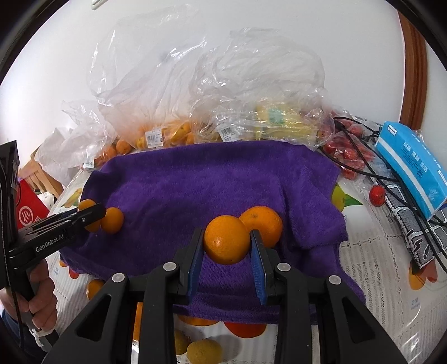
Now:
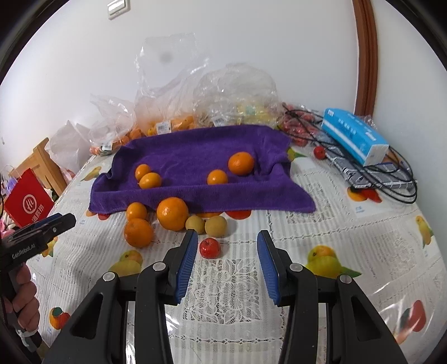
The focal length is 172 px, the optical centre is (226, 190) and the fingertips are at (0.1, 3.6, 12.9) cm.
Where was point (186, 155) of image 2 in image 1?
[176, 190]
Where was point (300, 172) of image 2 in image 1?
[351, 237]
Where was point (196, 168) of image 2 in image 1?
[186, 222]
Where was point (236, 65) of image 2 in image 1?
[253, 37]
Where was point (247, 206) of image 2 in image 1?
[261, 318]
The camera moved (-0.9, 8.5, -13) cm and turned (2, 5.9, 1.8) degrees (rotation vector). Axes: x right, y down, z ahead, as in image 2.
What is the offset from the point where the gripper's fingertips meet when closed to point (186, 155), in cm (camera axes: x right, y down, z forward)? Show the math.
Match in image 1: (176, 190)
Lens distortion: small
Corrected for the turn = (176, 190) rotated by (-2, -5.9, -1.8) degrees = (156, 198)
Parallax in y = 198 - 155 = 43 px
Pixels from centre = 198 - 190 = 8 px
Depth = (focal length * move down - pixels from centre * move ahead) / parallax = (172 * 8.5 - 8 * (-13)) / 43 = (1462 - (-104)) / 43 = 1566 / 43 = 36.4 cm
Right of the camera ~ -8.8 cm
Down from the camera ~ -7.6 cm
Offset = (right, down, depth) - fingertips = (-8.8, -7.6, 36.4) - (0.1, 3.6, 12.9) = (-8.9, -11.2, 23.5) cm
Is that point where the fingertips would close? no
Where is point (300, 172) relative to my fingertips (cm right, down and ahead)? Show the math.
Match in image 1: (351, 237)
Lens distortion: too large to triangulate
Estimated depth ~ 28.8 cm
Right of the camera ~ 13.1 cm
Down from the camera ~ -3.3 cm
Offset = (right, down, depth) - fingertips = (13.1, -3.3, 28.8) - (0.1, 3.6, 12.9) = (13.0, -6.9, 15.9) cm
Is that point where the fingertips would close? no
